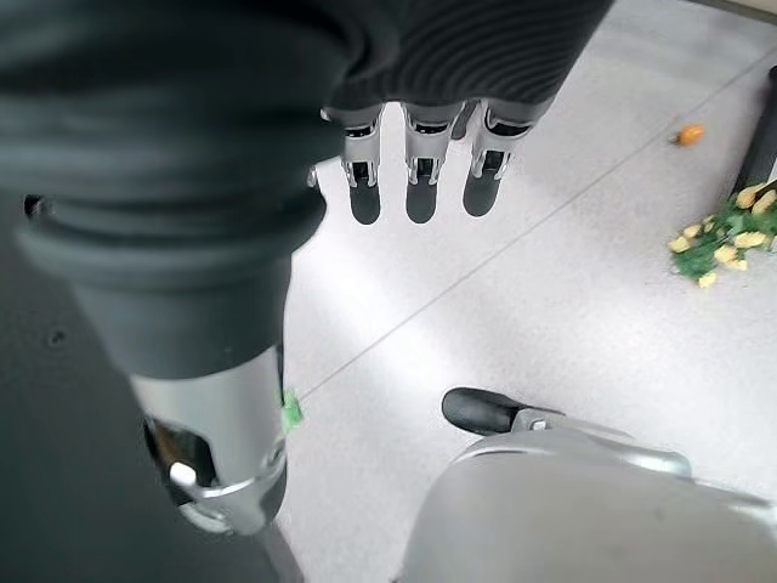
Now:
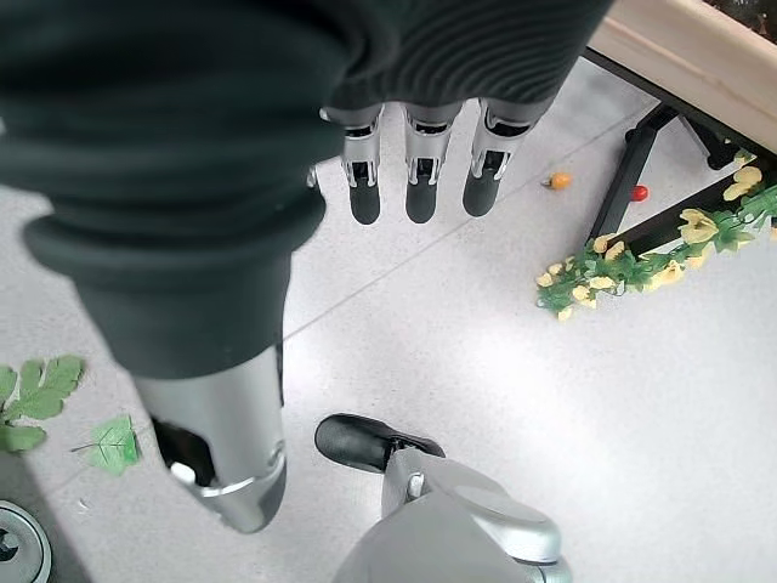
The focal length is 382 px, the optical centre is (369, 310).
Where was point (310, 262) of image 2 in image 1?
[422, 250]
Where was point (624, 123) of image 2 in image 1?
[766, 60]
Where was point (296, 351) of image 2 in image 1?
[416, 332]
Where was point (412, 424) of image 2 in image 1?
[534, 397]
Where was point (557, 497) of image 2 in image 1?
[707, 475]
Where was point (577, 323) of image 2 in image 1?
[723, 289]
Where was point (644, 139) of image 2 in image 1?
out of view
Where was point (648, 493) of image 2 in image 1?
out of view
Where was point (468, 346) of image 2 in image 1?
[591, 320]
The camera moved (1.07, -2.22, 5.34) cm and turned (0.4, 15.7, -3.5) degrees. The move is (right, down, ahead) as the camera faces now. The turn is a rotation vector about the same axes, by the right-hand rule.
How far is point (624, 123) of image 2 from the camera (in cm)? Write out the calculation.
In image 1: (766, 60)
Lens distortion: too large to triangulate
Depth ≈ 71.4 cm
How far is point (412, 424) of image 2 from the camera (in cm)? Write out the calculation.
In image 1: (534, 397)
Lens distortion: small
Without the rotation = (534, 397) rotated by (-0.4, -15.7, 3.5) degrees = (415, 400)
Disparity in y = 400 − 424 = -24 px
Pixels from centre = 400 − 310 = 90 px
Depth = (focal length × move down − pixels from centre × move ahead) ÷ disparity = (382 × (-2.22) − 90 × 5.34) ÷ (-24) = (-848.04 − 480.6) ÷ (-24) = -1328.64 ÷ (-24) = 55.4 cm
